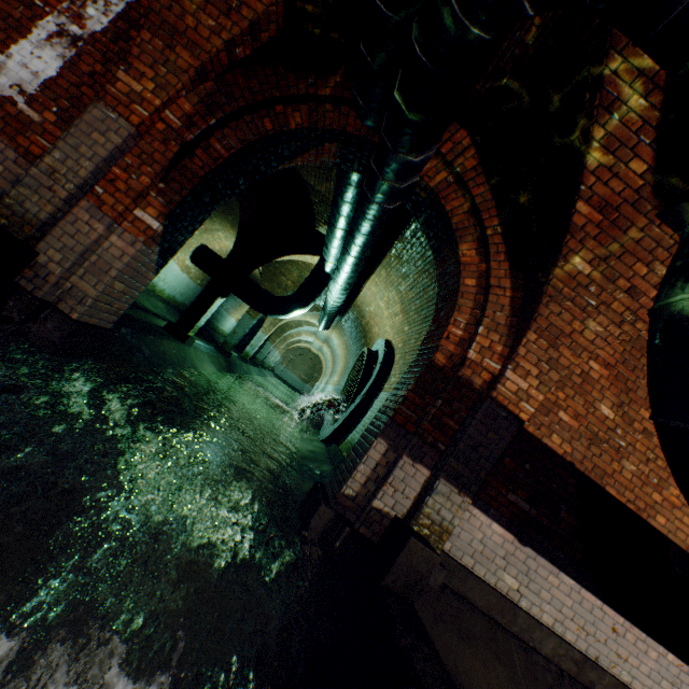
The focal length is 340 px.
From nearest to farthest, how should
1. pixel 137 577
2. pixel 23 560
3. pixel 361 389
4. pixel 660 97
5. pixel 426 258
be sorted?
pixel 23 560 < pixel 137 577 < pixel 660 97 < pixel 426 258 < pixel 361 389

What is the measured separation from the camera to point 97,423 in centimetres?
320

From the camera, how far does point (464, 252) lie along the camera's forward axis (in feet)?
13.3

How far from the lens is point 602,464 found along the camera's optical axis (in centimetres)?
396

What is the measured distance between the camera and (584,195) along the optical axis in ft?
10.6

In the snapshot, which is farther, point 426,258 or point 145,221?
point 426,258

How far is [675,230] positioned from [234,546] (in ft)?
15.2

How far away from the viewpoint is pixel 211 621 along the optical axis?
183cm

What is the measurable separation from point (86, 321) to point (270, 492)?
9.15 feet

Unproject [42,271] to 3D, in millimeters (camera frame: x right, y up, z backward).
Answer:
(-2893, 696, -3301)

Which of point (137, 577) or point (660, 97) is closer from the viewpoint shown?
point (137, 577)

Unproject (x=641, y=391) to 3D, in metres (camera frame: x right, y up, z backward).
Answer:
(3.55, -0.56, -4.12)

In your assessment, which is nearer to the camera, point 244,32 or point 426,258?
point 244,32

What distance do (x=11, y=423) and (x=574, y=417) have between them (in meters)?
5.19

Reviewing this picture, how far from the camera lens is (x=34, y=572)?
70.1 inches

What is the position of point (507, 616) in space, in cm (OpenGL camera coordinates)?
(168, -280, -354)

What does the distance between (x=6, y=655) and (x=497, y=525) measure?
12.8 ft

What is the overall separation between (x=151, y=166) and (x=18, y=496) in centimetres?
312

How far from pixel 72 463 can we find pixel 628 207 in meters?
5.06

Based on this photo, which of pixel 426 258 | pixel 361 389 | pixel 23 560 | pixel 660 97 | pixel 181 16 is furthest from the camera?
pixel 361 389

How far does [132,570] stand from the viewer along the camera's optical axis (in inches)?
82.9

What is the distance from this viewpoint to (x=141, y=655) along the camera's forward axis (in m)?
1.77

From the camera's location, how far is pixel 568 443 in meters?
3.94
